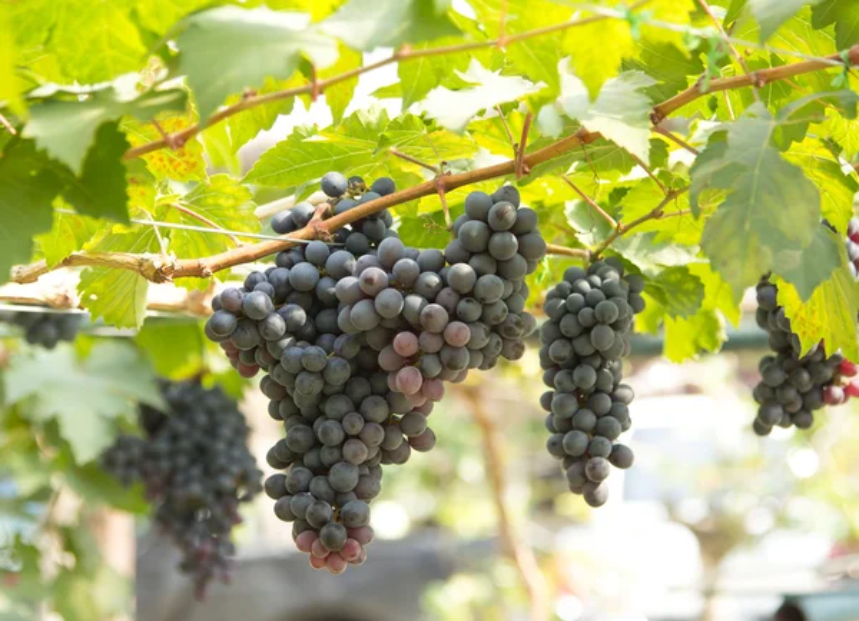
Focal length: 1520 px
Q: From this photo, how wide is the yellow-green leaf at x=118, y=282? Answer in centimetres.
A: Roughly 4.9 centimetres.
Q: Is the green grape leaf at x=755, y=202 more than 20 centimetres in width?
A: No.
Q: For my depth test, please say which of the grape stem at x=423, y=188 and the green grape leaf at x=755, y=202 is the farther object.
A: The grape stem.
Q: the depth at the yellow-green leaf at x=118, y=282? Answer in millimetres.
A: Roughly 1073 millimetres.
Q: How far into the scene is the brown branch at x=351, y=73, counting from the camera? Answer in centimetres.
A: Roughly 85.4 centimetres.
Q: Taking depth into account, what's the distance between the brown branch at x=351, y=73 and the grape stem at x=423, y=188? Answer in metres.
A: Roughly 0.134 metres.
